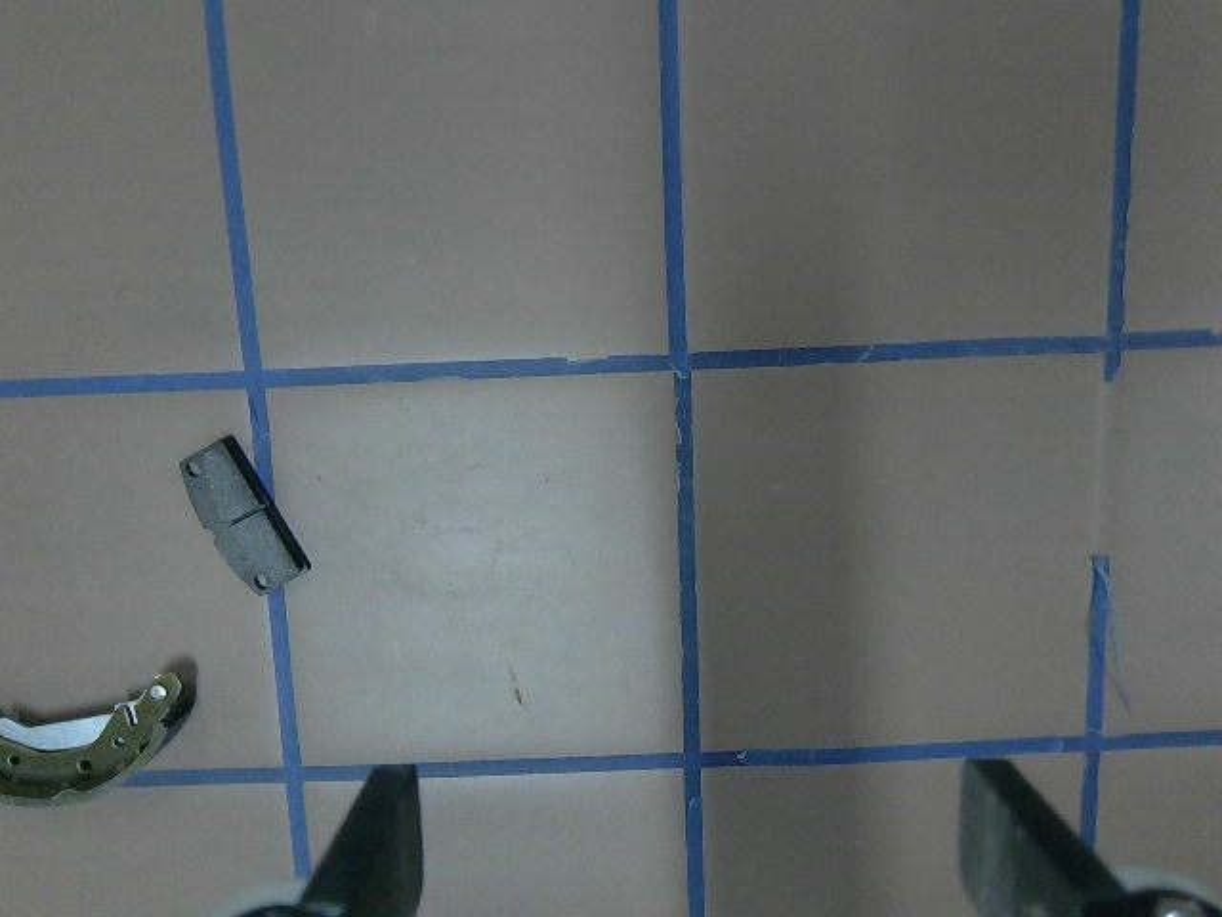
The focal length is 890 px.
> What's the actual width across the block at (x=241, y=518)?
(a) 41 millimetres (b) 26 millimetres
a
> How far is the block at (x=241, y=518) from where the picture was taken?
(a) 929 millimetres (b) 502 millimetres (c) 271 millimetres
b
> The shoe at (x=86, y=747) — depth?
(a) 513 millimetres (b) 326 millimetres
a
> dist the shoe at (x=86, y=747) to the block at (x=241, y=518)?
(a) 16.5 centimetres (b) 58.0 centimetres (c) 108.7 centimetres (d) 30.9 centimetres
a
